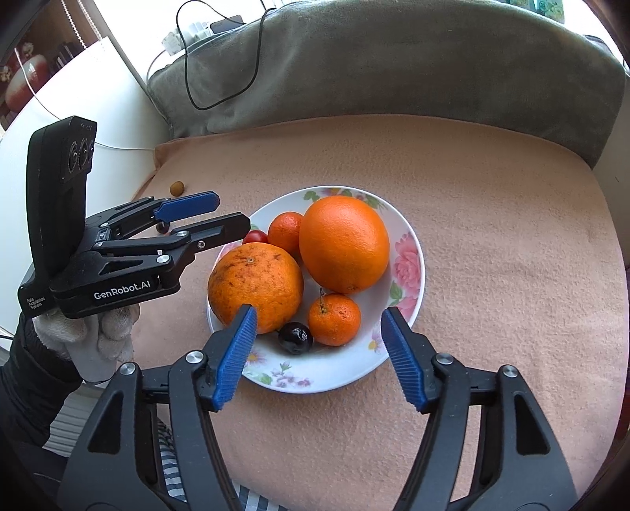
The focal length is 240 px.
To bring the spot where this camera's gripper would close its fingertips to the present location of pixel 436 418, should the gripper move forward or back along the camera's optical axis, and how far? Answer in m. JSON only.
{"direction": "back", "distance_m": 0.081}

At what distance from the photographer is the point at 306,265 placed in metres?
0.172

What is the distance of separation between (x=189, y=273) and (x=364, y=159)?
249 millimetres

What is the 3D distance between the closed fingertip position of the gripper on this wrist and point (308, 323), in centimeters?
3.8

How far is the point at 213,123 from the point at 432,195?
1.374 feet

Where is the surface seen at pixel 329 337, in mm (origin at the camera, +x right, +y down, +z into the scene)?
(8, 59, 153)

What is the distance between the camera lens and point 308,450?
0.437 ft

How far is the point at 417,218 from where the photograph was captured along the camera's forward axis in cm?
21.2

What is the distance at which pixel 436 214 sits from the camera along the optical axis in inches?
8.18

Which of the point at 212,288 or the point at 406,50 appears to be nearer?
the point at 212,288

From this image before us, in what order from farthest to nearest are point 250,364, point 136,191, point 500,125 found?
point 136,191 > point 500,125 > point 250,364

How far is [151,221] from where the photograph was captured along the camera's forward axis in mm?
170

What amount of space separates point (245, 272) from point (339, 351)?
0.273ft

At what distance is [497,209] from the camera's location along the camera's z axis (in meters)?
0.188

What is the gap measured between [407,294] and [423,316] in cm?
2.9

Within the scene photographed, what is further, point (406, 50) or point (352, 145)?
point (352, 145)

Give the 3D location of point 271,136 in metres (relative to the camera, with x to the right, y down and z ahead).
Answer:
(-0.075, -0.180, 0.361)

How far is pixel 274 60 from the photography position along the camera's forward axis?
9.86 inches

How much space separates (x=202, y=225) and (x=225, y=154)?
0.304 meters

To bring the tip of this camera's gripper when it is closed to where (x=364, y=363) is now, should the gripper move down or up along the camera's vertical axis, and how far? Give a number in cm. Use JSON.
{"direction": "down", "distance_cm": 3.5}

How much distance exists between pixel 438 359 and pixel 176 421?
8.6 cm

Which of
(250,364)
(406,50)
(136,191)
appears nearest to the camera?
(250,364)

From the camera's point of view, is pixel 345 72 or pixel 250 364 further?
pixel 345 72

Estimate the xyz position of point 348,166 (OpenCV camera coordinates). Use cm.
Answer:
(3.7, -9.7, 27.5)

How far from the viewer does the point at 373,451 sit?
12.2 cm

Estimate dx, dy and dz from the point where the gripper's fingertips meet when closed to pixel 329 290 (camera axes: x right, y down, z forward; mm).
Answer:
(8, -5, 46)

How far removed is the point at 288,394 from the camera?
162 mm
